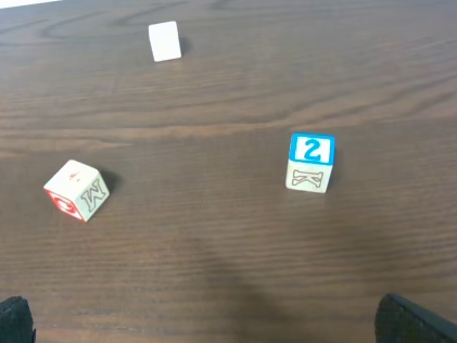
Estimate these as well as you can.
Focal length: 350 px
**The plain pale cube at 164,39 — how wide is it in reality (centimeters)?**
3.0 centimeters

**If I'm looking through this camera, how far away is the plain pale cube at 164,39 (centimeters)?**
It's about 38.6 centimeters away.

